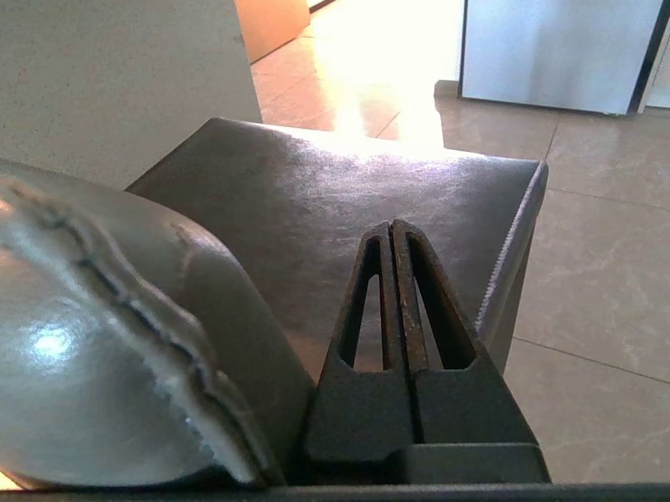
Estimate how far pixel (555, 25) lies from pixel (272, 66) in the physical scene. [meters] Round it.

I'd say 1.5m.

How far is pixel (296, 113) from me, looking through this camera? [meters] Round it.

About 2.0m from the camera.

Tell me if pixel (630, 366) is farther away than pixel (5, 34).

yes

Pixel (555, 25) is how far from the camera? [meters] Round it.

Pixel (555, 25) sits about 1.5m away.

Pixel (618, 67) or pixel (272, 66), which one's closer?

Pretty sure it's pixel (618, 67).

Let me know the depth of pixel (588, 424). [meters] Round it.

That's 0.8m.

